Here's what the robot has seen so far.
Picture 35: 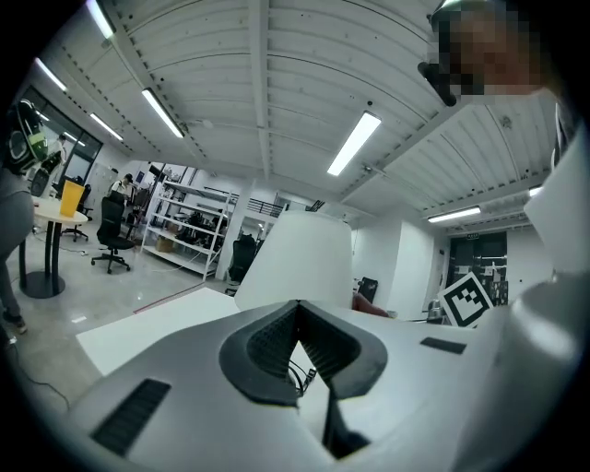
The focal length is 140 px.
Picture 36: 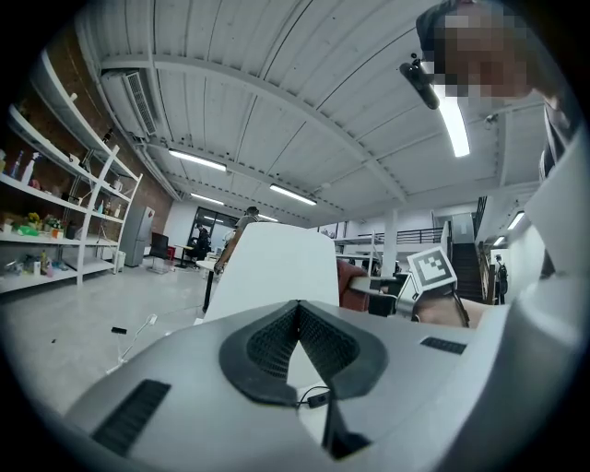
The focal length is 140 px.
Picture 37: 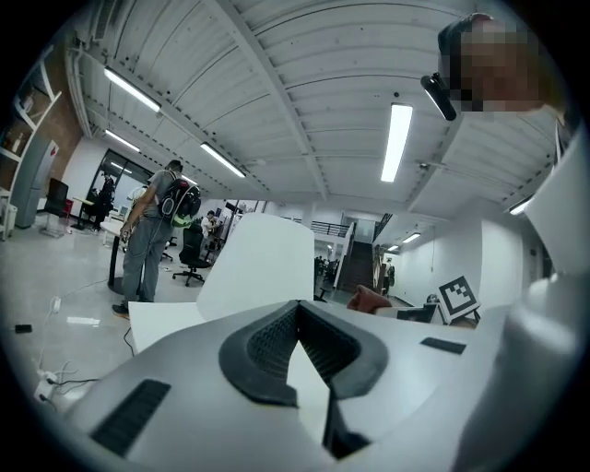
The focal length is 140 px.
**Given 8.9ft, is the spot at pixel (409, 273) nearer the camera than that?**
No.

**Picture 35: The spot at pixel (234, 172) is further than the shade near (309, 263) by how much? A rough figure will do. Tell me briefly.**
Close to 10ft.

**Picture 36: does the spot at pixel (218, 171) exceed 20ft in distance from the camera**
No.

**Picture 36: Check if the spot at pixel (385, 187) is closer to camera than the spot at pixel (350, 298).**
No.

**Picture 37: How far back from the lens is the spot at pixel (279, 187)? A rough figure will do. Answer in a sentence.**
I'd say 13ft.

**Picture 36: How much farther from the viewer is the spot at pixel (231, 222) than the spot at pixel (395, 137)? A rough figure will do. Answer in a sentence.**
I'd say 12ft.

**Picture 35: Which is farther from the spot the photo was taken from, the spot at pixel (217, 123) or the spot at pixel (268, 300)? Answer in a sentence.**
I'd go with the spot at pixel (217, 123).

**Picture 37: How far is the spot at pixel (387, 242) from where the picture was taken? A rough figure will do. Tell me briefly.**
Around 15ft.

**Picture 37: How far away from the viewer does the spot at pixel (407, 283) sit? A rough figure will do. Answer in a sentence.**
It's roughly 13ft from the lens.

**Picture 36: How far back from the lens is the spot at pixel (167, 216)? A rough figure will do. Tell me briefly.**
Looks like 14ft.

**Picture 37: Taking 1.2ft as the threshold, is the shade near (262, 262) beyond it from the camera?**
No.

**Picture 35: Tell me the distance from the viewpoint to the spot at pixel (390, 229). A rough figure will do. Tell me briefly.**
Depth: 10ft.

